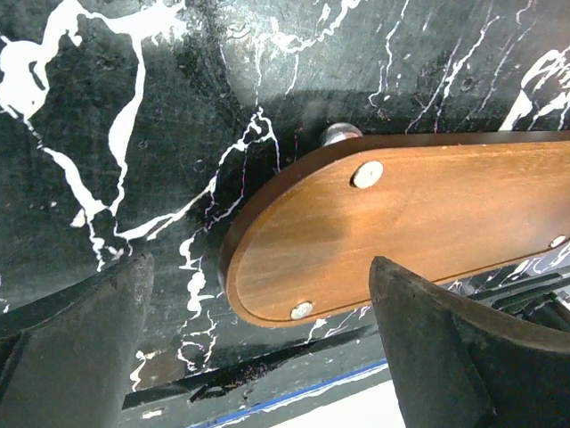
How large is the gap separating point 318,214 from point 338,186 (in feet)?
0.043

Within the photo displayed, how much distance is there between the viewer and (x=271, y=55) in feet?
0.403

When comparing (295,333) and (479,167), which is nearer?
(479,167)

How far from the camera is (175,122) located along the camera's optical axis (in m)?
0.122

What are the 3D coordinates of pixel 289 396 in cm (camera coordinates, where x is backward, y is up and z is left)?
(-33.9, -16.1, -0.3)

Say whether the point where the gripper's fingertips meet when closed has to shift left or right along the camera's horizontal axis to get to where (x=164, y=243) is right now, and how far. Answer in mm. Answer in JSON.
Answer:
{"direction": "left", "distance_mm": 39}

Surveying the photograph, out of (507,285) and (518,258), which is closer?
(518,258)

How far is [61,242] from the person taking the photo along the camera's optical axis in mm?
132

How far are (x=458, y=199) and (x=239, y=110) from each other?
0.112 meters

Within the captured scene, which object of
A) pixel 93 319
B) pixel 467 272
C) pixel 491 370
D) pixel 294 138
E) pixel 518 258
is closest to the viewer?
pixel 491 370

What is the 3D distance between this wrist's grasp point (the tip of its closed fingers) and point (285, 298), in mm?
31

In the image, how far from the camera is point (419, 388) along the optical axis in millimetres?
103

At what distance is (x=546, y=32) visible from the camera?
17.6 cm

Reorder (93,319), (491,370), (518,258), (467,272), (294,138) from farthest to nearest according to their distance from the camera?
1. (518,258)
2. (467,272)
3. (294,138)
4. (93,319)
5. (491,370)

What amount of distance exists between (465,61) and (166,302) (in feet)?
0.554

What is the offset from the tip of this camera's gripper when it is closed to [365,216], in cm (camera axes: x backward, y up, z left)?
(-0.8, 1.8, -4.2)

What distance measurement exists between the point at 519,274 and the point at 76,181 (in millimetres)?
419

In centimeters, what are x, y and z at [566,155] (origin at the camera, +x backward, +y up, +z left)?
(-20.2, 3.0, -14.3)

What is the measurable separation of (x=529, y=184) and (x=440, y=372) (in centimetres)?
15.4

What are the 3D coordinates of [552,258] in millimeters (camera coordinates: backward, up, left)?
(-415, -47, -281)

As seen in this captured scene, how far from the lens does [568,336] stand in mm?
79

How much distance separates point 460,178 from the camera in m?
0.170

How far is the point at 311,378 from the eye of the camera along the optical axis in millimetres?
335

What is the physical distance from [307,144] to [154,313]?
0.106 m

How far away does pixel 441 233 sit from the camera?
198 mm

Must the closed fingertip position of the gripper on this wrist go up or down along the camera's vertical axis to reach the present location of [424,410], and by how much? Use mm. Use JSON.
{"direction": "down", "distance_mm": 31}

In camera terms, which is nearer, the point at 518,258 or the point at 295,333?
the point at 295,333
